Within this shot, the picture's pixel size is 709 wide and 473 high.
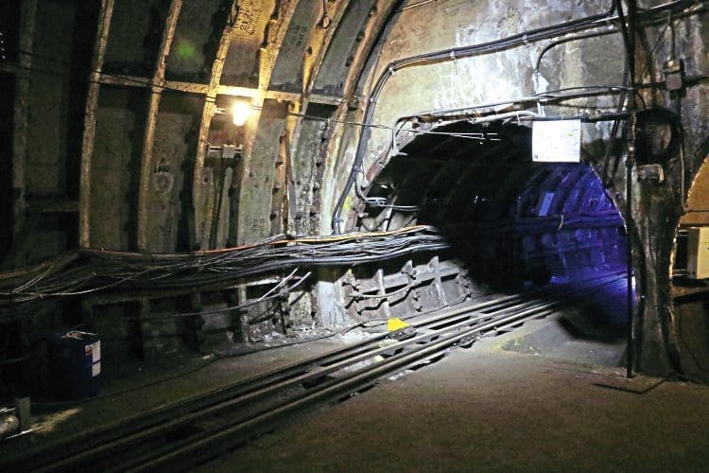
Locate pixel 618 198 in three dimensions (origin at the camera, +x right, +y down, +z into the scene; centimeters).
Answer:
(328, -48, 704)

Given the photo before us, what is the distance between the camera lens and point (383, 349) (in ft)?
25.2

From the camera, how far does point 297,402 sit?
564 centimetres

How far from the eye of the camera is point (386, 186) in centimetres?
1010

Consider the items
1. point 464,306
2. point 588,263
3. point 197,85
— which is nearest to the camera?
point 197,85

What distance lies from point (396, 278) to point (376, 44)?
417 cm

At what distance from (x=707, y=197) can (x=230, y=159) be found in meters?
6.41

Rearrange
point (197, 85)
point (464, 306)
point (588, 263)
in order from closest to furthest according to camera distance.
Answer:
1. point (197, 85)
2. point (464, 306)
3. point (588, 263)

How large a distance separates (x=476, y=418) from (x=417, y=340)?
2.91 meters

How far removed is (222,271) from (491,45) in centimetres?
493

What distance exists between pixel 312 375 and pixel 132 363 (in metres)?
2.35

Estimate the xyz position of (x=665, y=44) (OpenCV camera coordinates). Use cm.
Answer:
(351, -216, 638)

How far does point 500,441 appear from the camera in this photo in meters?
4.82

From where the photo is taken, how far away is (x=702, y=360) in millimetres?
6852

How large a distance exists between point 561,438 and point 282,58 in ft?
19.6

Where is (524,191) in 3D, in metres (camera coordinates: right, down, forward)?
(3.97, -1.05, 13.23)

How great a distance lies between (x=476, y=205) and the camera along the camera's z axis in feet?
40.4

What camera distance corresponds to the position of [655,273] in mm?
6727

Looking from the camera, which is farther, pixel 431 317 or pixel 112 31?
pixel 431 317

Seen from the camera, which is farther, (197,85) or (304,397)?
(197,85)

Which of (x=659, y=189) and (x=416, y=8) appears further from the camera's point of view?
(x=416, y=8)

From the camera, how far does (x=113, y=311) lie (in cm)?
709

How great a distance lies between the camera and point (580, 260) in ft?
51.9
